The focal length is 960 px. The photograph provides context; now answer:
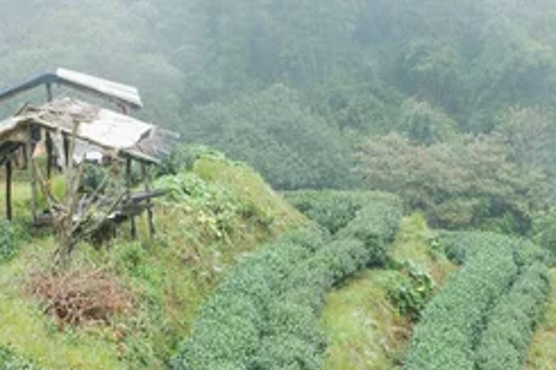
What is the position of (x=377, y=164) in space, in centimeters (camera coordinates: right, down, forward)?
(370, -75, 3556)

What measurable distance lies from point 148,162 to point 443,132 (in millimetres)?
30381

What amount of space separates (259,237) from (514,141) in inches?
944

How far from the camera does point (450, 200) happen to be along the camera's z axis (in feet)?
114

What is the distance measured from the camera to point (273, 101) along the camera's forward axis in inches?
1680

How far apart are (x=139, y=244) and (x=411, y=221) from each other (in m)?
10.7

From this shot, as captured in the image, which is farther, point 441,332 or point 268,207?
point 268,207

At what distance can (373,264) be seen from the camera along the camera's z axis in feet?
75.7

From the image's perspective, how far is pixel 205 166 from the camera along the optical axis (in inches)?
907

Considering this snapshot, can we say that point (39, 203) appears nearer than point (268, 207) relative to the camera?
Yes

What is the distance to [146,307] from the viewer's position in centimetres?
1643

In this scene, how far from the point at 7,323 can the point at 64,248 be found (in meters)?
1.89

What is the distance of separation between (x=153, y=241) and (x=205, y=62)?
34852 millimetres

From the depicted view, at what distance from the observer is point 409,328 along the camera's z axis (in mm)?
21220

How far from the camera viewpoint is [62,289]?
14858 millimetres

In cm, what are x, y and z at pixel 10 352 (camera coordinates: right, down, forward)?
(-330, 209, 1212)

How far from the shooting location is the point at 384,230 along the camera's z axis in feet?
77.8

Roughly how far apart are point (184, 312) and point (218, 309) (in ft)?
2.14

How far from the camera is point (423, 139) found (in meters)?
46.1

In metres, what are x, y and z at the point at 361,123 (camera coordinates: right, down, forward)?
(4.34, -3.13, 49.81)
